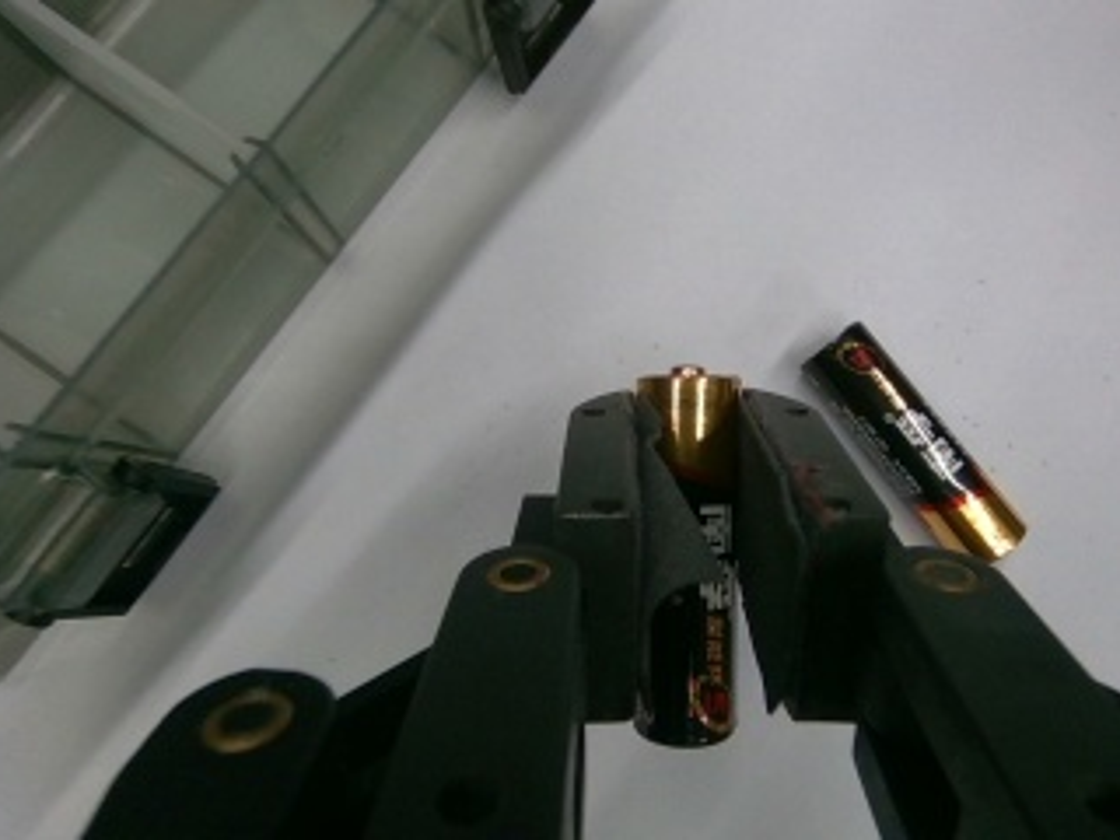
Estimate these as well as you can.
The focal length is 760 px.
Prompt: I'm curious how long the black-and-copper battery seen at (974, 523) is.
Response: I'd guess 4.8 cm.

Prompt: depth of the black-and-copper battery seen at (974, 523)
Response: Roughly 13.4 cm from the viewpoint.

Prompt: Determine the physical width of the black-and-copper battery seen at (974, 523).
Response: Just about 1.3 cm.

